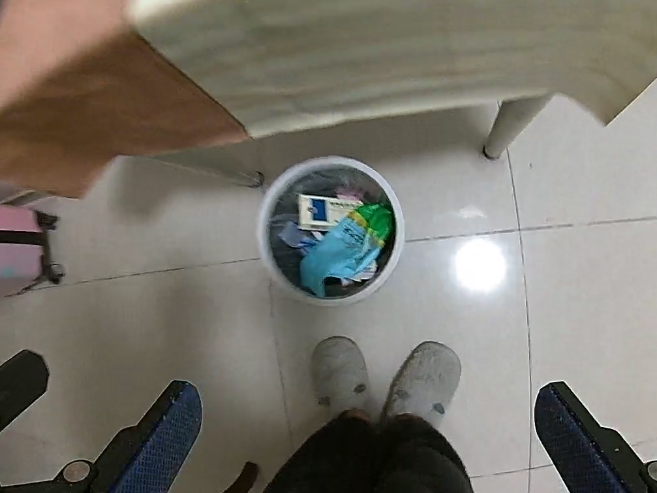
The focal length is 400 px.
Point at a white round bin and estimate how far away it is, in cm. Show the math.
Location: (310, 178)
Endpoints: (330, 156), (330, 305)
Size in the image = 305 - 156 = 149 px
Actual size ≈ 24.4 cm
Distance = focal length × actual size / size in the image = 400 × 24.4 / 149 = 65.5 cm
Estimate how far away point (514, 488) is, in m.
0.86
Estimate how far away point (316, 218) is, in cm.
69.0
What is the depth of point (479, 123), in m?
0.85
